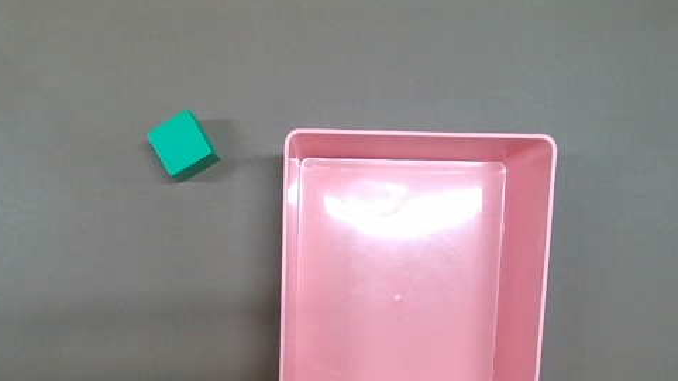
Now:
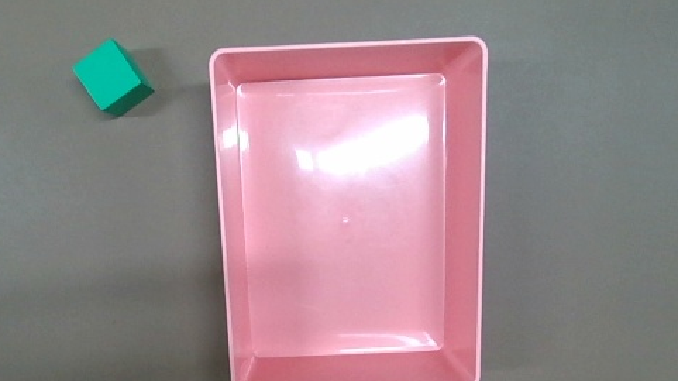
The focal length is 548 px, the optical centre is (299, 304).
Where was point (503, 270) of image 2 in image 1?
[554, 357]
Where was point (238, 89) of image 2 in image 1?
[305, 164]
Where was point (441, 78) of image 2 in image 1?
[502, 167]
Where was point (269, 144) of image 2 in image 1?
[329, 218]
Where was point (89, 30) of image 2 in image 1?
[164, 99]
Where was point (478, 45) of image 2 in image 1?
[548, 143]
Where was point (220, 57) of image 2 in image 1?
[296, 136]
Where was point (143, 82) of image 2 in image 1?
[213, 151]
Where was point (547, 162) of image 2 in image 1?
[602, 255]
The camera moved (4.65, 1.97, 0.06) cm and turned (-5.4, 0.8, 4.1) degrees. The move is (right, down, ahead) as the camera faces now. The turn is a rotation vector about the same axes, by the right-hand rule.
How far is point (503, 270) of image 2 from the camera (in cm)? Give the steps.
Match in image 1: (554, 357)
Lens distortion: small
Without the rotation = (554, 357) rotated by (5.4, -0.8, -4.1) degrees = (545, 287)
Parallax in x = 545 − 503 = 42 px
Pixels from centre = 545 − 299 = 246 px
Depth = (focal length × move right − pixels from centre × move ahead) / parallax = (548 × 4.65 − 246 × 0.06) / 42 = (2548.2 − 14.76) / 42 = 2533.44 / 42 = 60.3 cm
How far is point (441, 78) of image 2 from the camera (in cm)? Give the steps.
Match in image 1: (502, 167)
Lens distortion: small
Without the rotation = (502, 167) rotated by (5.4, -0.8, -4.1) degrees = (487, 97)
Parallax in x = 487 − 441 = 46 px
Pixels from centre = 487 − 299 = 188 px
Depth = (focal length × move right − pixels from centre × move ahead) / parallax = (548 × 4.65 − 188 × 0.06) / 46 = (2548.2 − 11.28) / 46 = 2536.92 / 46 = 55.2 cm
